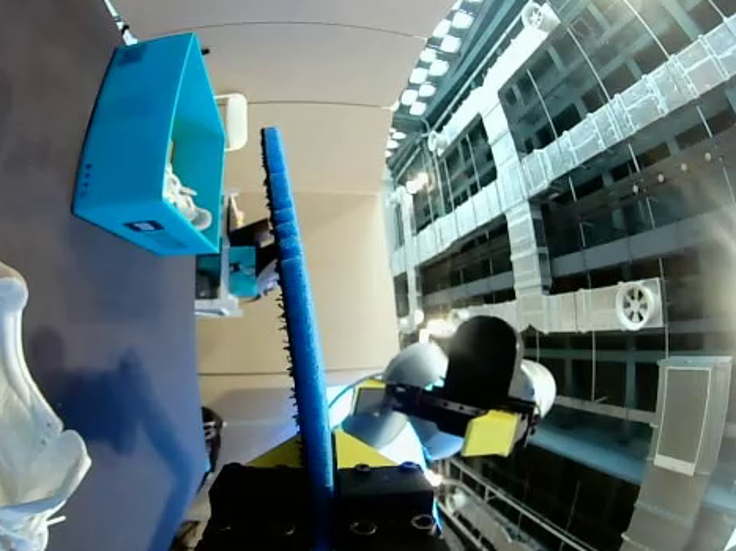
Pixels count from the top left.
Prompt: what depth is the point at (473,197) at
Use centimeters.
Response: around 601.8 centimeters

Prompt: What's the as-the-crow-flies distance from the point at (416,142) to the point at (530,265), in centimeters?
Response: around 416.7 centimeters

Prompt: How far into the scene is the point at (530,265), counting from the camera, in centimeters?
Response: around 495.0 centimeters

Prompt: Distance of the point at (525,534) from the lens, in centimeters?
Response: around 435.8 centimeters

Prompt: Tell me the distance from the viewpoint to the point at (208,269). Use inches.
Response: around 74.4 inches

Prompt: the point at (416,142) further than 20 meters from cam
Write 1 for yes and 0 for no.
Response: 0

